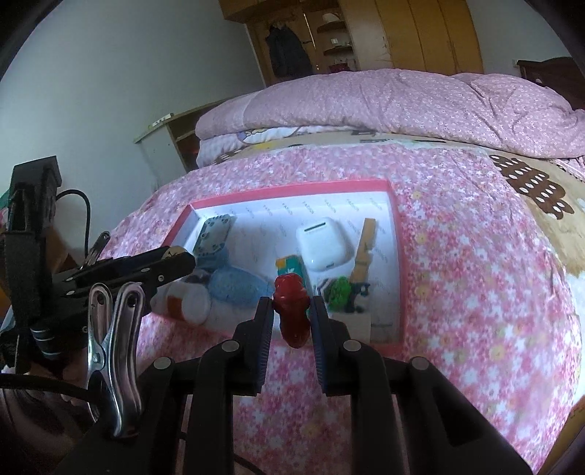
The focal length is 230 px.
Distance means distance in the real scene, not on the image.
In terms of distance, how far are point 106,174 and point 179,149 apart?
1.843 feet

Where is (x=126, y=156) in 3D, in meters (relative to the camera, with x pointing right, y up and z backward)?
(-1.193, 0.647, -1.199)

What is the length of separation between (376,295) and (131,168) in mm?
1748

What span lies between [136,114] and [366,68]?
245.2 cm

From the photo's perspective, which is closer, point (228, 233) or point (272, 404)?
point (272, 404)

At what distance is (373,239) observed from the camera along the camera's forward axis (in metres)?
0.21

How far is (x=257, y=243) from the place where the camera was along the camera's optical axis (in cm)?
25.8

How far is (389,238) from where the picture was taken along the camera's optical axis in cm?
20.9

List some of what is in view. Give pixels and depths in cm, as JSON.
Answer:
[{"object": "wooden peg", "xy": [366, 249], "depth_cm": 20.2}, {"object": "small red figurine", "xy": [291, 311], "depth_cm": 11.6}, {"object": "blue plush toy", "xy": [234, 285], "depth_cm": 21.4}]

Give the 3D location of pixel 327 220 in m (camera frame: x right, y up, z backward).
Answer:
(0.035, 0.025, -0.221)

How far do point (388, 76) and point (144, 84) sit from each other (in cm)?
180.1

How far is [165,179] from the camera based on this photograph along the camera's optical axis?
1.44 meters

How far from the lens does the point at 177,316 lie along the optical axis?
0.601ft

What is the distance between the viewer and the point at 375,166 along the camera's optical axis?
0.37m

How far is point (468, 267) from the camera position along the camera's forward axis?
14.9cm

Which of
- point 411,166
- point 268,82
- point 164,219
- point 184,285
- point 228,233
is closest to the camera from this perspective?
point 184,285

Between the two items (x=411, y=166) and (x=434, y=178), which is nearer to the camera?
(x=434, y=178)

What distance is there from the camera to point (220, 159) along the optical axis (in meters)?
0.78
